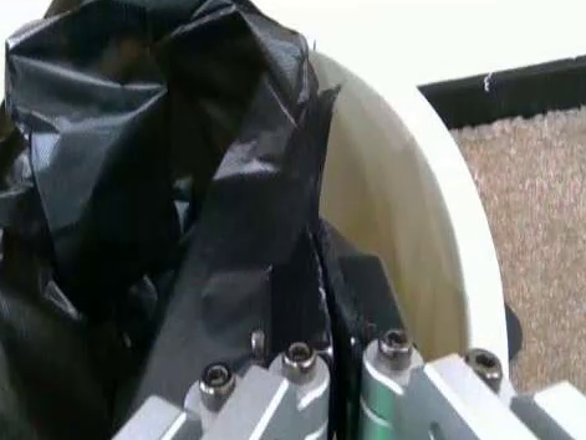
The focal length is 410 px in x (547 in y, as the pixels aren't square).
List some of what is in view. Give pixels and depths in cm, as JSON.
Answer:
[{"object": "bag", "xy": [149, 210], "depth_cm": 19.8}]

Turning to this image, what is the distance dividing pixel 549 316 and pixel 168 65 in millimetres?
364

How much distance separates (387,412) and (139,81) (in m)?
0.16

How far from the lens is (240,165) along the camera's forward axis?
142 mm

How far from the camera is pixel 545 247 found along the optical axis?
0.40m

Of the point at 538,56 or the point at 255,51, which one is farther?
the point at 538,56

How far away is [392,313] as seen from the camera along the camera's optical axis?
10.2 cm

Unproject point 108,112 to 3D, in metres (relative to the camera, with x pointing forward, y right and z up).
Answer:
(0.185, -0.086, 0.038)

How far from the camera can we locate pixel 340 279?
0.11 meters

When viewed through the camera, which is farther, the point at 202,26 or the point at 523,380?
the point at 523,380

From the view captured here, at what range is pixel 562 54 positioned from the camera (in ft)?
1.38

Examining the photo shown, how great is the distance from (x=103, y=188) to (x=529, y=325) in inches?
14.42

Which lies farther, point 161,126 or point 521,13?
point 521,13

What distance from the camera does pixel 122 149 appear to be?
0.19 metres

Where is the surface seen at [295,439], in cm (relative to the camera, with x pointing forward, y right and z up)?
(8.2, 0.0, -3.4)

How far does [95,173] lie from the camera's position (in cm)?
18.7

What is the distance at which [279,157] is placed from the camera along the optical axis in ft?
0.46

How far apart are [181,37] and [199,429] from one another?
144 mm
